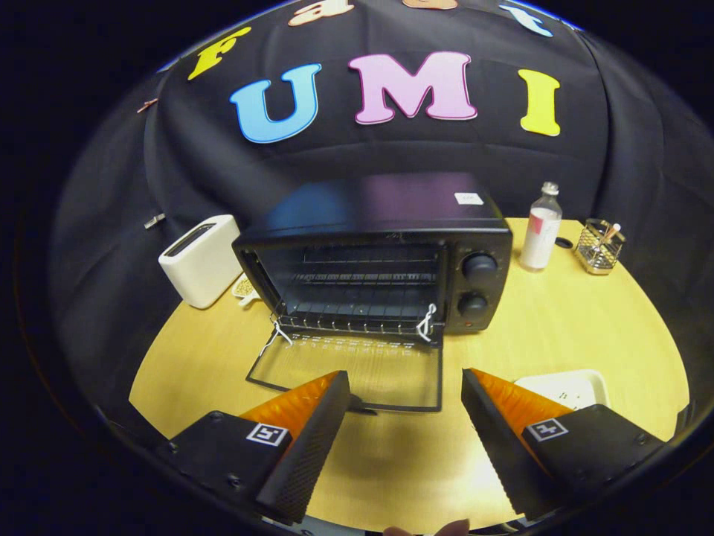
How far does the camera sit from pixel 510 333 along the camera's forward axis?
0.961 ft

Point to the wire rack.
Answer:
(365,279)

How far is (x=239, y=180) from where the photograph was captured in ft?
2.454

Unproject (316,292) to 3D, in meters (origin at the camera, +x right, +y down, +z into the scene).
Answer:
(-0.073, 0.050, 0.429)

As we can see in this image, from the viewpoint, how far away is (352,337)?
35.7 centimetres

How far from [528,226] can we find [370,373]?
39.9 cm

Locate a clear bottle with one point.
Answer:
(541,227)

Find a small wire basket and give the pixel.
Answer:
[600,246]

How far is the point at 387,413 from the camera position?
0.809ft

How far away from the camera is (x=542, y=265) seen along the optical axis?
1.221 feet

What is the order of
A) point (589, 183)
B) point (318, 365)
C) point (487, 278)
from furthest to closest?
point (589, 183)
point (318, 365)
point (487, 278)

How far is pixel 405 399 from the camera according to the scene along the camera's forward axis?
0.842ft

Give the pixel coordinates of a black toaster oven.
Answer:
(380, 246)

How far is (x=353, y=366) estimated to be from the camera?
31.4 cm

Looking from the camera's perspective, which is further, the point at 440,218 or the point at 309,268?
the point at 309,268

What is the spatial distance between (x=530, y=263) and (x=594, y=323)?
18.9cm

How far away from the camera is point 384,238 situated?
23.3cm

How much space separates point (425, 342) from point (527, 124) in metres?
0.779

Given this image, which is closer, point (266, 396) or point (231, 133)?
point (266, 396)

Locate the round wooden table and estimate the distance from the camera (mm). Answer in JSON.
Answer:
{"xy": [587, 327], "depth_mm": 244}

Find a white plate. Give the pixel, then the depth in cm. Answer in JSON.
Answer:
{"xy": [564, 388], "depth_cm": 18.6}

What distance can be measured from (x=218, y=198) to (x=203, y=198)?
0.085m

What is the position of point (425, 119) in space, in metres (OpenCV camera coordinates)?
(0.169, -0.495, 0.558)
